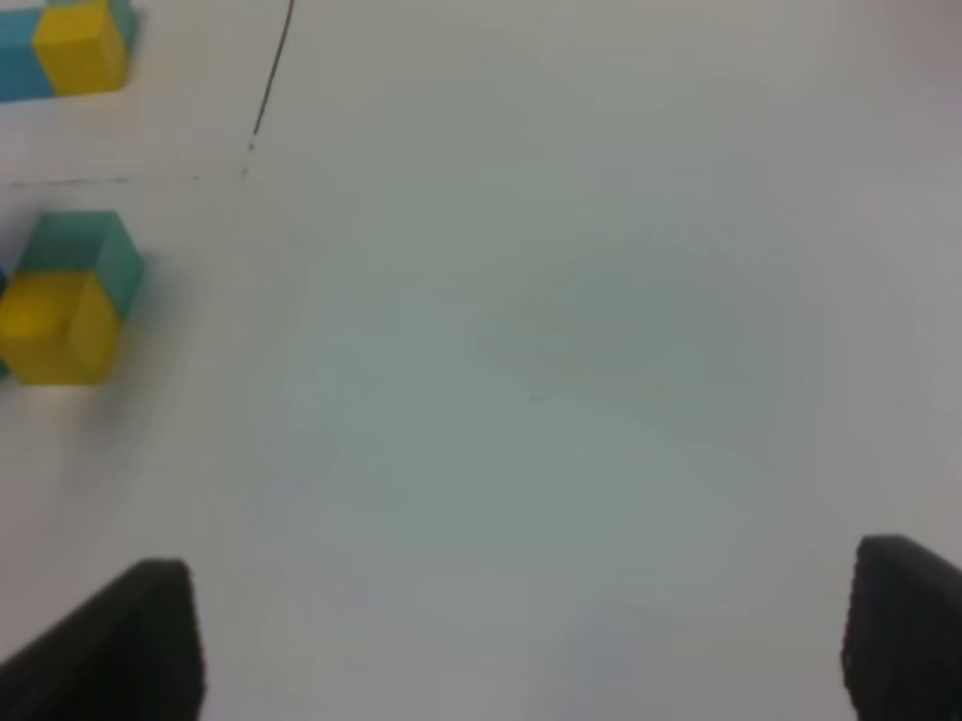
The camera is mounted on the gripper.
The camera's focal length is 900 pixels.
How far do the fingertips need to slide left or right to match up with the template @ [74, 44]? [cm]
left: 20.3 centimetres

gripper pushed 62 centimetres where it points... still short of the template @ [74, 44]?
no

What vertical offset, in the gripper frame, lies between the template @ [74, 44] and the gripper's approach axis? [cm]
up: 4.8 centimetres

